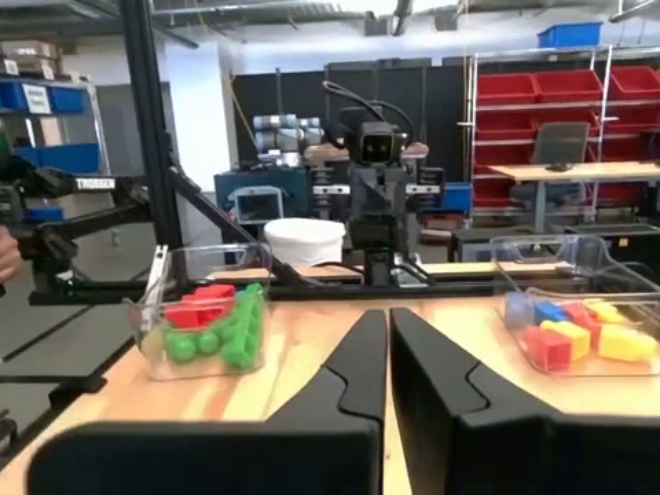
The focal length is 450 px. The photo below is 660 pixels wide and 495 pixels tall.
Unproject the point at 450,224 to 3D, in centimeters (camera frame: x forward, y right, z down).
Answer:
(354.6, 97.1, -18.3)

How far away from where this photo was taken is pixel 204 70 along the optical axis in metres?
5.061

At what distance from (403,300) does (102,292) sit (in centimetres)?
55.4

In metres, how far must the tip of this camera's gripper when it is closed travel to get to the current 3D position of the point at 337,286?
0.667

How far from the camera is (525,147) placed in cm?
432.4

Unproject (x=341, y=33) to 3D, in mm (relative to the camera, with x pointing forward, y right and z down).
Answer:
(4832, 130, -2334)

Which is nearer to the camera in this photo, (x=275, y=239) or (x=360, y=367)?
(x=360, y=367)

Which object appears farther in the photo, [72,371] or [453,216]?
[453,216]

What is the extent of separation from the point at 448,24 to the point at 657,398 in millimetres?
4992

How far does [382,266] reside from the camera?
0.755 meters

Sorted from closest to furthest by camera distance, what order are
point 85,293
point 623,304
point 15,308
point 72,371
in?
point 623,304, point 85,293, point 72,371, point 15,308

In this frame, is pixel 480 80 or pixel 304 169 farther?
pixel 480 80

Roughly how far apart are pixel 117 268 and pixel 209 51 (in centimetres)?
269.1

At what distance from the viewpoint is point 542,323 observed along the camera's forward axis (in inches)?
20.47

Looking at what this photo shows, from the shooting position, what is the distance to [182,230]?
0.800 m

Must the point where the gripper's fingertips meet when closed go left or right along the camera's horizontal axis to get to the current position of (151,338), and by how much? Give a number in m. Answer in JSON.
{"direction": "left", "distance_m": 0.229}

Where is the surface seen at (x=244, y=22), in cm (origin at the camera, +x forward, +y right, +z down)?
(492.6, -94.8, -248.8)

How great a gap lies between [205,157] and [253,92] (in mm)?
933

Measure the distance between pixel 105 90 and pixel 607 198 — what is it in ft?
16.400

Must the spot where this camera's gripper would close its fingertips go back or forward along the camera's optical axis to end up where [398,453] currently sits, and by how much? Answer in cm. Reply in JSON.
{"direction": "forward", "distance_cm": 29.7}

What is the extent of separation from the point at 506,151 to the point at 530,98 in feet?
1.796

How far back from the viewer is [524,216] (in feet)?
12.042

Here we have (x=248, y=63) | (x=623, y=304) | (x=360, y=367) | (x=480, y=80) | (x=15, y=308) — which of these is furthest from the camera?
(x=248, y=63)

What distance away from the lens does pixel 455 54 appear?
467.3cm

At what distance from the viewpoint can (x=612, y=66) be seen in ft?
13.939

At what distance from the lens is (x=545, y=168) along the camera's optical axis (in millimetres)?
3438

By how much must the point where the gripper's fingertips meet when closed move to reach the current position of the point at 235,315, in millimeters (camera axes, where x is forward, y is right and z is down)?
(450, -132, 66)
